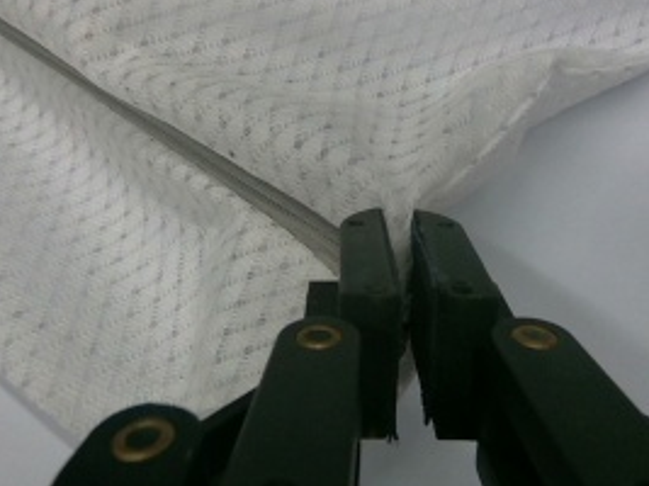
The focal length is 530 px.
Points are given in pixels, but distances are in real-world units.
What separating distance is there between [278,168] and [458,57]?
0.214 ft

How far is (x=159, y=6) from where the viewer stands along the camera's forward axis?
0.17 metres

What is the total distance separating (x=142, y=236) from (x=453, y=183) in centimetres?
9.3

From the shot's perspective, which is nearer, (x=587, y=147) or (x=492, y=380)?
(x=492, y=380)

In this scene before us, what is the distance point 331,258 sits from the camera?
138 mm

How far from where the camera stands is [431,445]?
136mm

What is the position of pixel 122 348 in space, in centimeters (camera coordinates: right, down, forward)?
(-5.2, 2.7, 14.1)

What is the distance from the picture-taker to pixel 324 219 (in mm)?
146

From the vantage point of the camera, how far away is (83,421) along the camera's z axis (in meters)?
0.13

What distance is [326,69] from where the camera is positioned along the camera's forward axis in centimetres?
16.2

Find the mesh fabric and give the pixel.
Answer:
(470, 164)

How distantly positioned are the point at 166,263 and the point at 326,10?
0.09m

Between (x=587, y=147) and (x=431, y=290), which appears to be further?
(x=587, y=147)

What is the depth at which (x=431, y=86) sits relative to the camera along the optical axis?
156 millimetres

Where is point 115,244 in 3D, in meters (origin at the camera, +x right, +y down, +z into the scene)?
(-0.062, 0.000, 0.161)

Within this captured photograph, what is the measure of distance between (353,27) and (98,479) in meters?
0.14

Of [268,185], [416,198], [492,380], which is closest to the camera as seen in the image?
[492,380]

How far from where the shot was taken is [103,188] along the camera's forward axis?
17.0cm
